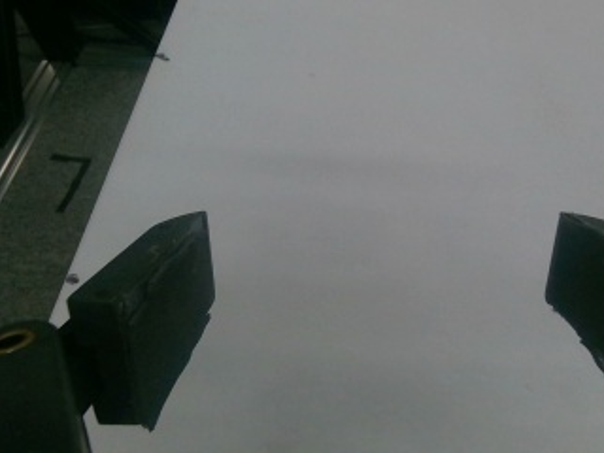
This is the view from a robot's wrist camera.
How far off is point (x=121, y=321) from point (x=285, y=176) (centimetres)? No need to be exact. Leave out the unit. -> 12
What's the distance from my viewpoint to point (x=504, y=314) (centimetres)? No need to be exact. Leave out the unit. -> 14
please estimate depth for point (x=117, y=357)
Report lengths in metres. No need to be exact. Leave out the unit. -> 0.07
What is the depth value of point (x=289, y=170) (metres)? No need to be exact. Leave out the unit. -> 0.18
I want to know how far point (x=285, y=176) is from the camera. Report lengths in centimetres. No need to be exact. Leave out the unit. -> 18
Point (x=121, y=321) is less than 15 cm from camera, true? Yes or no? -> Yes.
